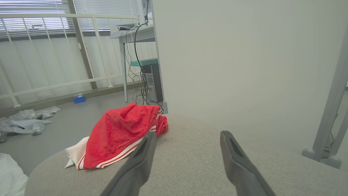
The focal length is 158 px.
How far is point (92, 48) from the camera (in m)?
1.864
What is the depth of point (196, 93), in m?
0.889
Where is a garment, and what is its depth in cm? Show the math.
Position in the image: (121, 136)
Opposite edges: (85, 152), (159, 107)
Size in pixels = √((159 - 85)² + (152 - 107)²) = 87 px
Real size ≈ 19.1 cm
Distance from the camera = focal length × real size / size in pixels = 158 × 19.1 / 87 = 34.7 cm
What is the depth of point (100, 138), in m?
0.360
